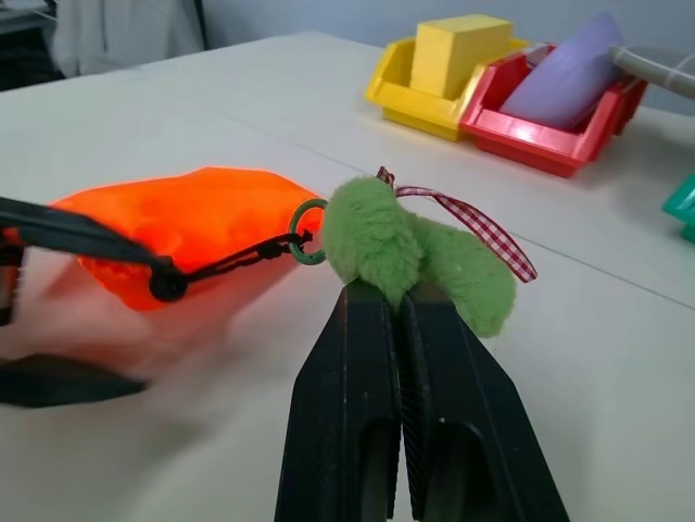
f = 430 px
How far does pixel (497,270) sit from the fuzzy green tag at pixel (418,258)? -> 2.8 centimetres
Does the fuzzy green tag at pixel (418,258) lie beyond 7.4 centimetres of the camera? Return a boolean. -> true
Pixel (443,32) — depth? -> 42.5 centimetres
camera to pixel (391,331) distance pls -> 7.4 centimetres
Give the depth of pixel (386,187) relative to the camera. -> 10.7 centimetres
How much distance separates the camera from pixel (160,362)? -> 22.5 centimetres
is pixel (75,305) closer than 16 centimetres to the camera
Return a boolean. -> false
